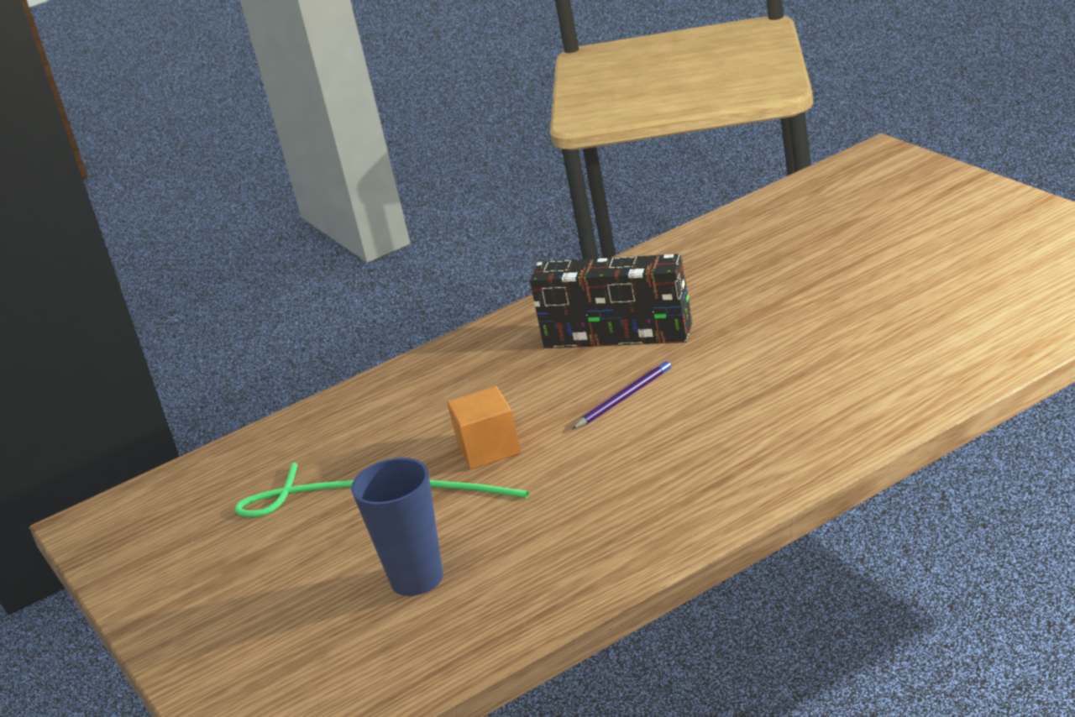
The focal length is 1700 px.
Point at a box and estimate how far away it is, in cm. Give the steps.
Location: (611, 301)
Edges: (535, 306), (688, 297)
Size in pixels = √((688 - 535)² + (306 - 297)²) = 153 px
Actual size ≈ 16.8 cm
Depth = focal length × actual size / size in pixels = 1700 × 16.8 / 153 = 186.7 cm
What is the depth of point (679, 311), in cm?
181.6
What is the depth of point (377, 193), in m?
3.562
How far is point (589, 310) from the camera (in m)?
1.840
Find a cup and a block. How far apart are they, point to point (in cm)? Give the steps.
Cup: at (401, 522), depth ≈ 148.8 cm
Block: at (484, 427), depth ≈ 168.0 cm
Gap in the image plane ≈ 10.0 cm
Depth gap = 168.0 - 148.8 = 19.2 cm
Straight-line distance = √(gap in the image plane² + depth gap²) = √(10.0² + 19.2²) = 21.6 cm
